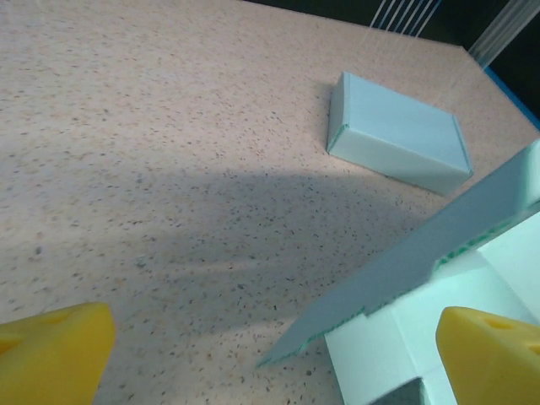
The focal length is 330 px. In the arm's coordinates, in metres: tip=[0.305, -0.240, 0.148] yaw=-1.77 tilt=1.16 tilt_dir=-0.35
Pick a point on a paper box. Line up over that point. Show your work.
Paper box: at (383, 131)
Going straight down, the gripper lands at: (199, 391)
Gap right in the picture ~ 0.146 m
Gap up in the picture ~ 0.238 m
Picture right, in the arm's axes = (cos(yaw), sin(yaw)) = (cos(-1.77), sin(-1.77)) = (-0.198, -0.980)
Picture up, in the arm's axes = (-sin(yaw), cos(yaw)) = (0.980, -0.198)
Move = gap right * picture right + gap up * picture up = 0.146 * (-0.198, -0.980) + 0.238 * (0.980, -0.198) = (0.204, -0.190) m
New position = tip + move = (0.305, -0.240) + (0.204, -0.190) = (0.509, -0.430) m
Distance to move = sqrt(0.204**2 + (-0.190)**2) = 0.279 m
Lined up already (within 0.02 m)? 0.279 >= 0.02, so no
